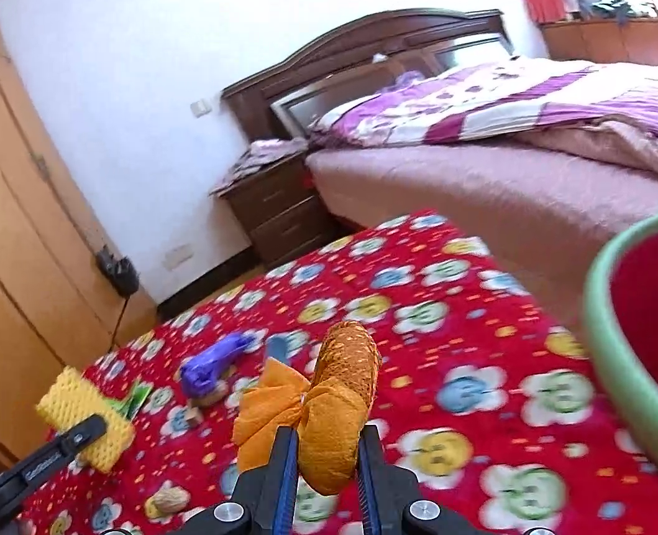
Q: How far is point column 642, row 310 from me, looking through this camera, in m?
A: Approx. 0.226 meters
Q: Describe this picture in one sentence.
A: A gripper holds an orange cloth-like item above a red blanket with smiling flower faces, in a bedroom with a bed and a dark wooden nightstand.
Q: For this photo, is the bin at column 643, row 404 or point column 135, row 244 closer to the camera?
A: The bin at column 643, row 404
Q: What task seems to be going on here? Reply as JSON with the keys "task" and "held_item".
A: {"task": "picking up items scattered on a blanket, possibly to put them in a container", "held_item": "orange cloth-like item"}
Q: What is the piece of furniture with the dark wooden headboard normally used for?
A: It is normally used for sleeping or resting on.
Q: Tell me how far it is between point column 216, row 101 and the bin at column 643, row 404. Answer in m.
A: Approx. 2.155 meters
